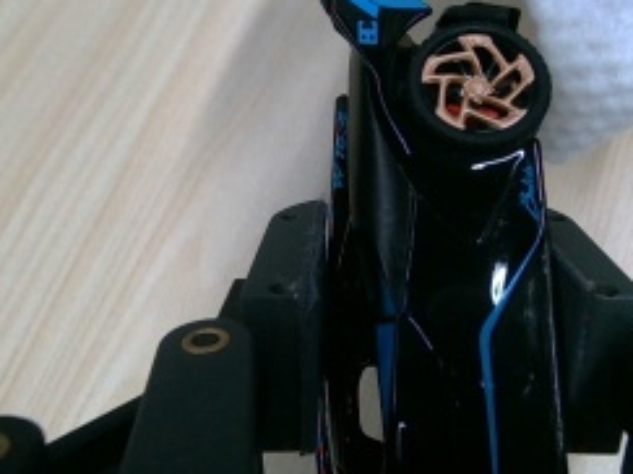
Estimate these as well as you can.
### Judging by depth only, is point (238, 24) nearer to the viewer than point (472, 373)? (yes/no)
no

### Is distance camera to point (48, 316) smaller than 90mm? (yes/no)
no

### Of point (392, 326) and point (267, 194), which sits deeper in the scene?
Point (267, 194) is the farther one.

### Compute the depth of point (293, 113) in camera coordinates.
It's about 164mm away.

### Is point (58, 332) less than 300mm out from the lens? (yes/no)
yes

